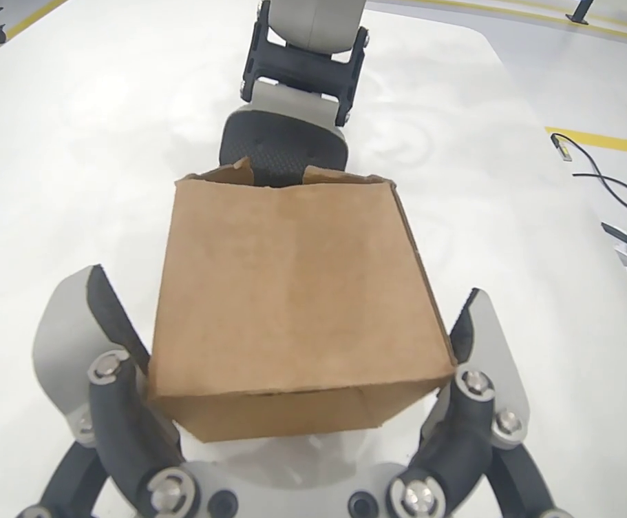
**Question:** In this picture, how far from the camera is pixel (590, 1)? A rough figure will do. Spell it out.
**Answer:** Two hundred forty-four centimetres.

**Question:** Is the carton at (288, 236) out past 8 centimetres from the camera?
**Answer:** Yes.

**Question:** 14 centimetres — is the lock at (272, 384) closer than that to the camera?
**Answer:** Lock not visible.

